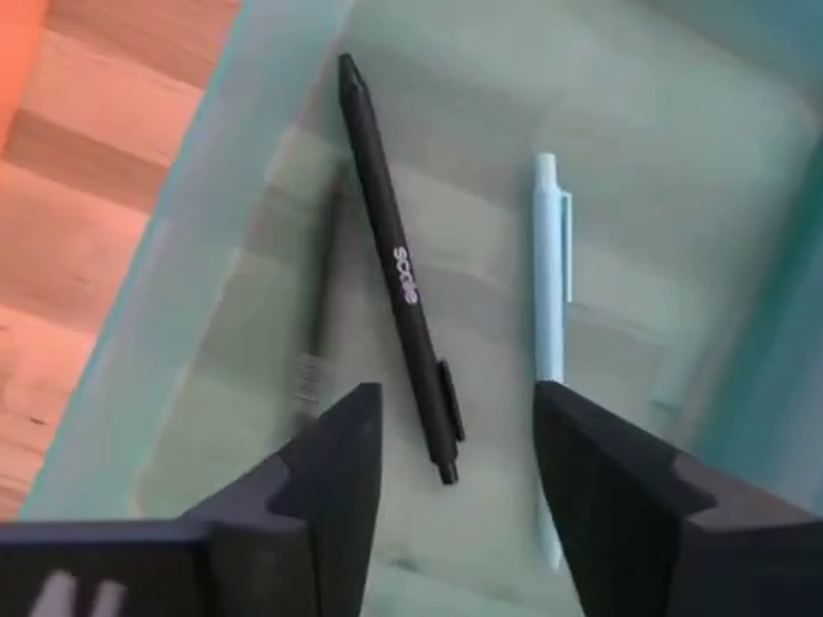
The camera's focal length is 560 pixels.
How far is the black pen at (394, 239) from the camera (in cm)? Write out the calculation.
Physical size ≈ 14.8 cm
Edges: (347, 54), (455, 479)
Apparent size = √((455 - 347)² + (479 - 54)²) = 439 px
Distance = focal length × physical size / apparent size = 560 × 14.8 / 439 = 18.9 cm
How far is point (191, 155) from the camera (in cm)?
18.1
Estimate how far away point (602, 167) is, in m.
0.194
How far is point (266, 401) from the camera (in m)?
0.191
